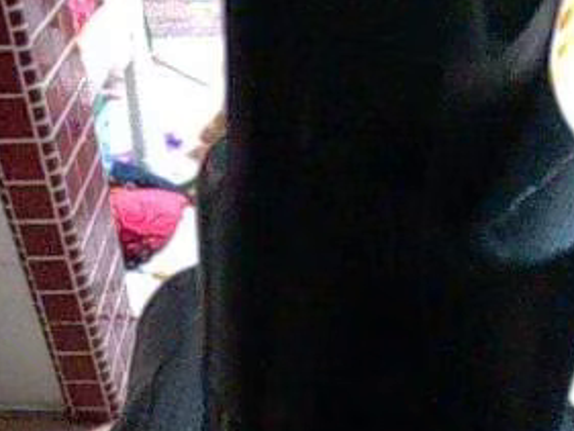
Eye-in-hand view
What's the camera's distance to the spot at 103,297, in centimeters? 102.2 centimeters
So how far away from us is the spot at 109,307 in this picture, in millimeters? 1054 millimeters
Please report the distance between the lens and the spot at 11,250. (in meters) 0.933 meters
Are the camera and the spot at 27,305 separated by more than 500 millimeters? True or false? true
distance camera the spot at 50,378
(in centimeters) 105.3 centimeters
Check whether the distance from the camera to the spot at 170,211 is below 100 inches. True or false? true
